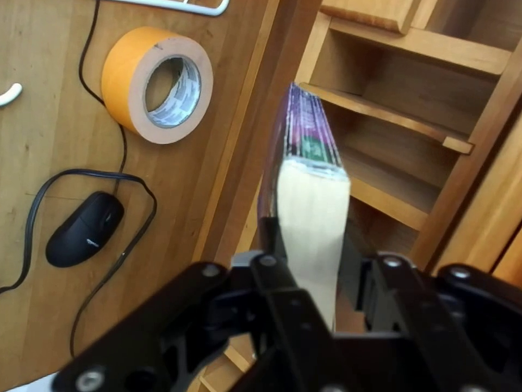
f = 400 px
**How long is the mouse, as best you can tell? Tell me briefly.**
It comes to about 10.6 cm.

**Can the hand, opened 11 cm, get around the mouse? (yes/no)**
yes

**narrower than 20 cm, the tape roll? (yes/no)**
yes

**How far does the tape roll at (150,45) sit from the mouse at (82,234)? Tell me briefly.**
About 22.4 cm.

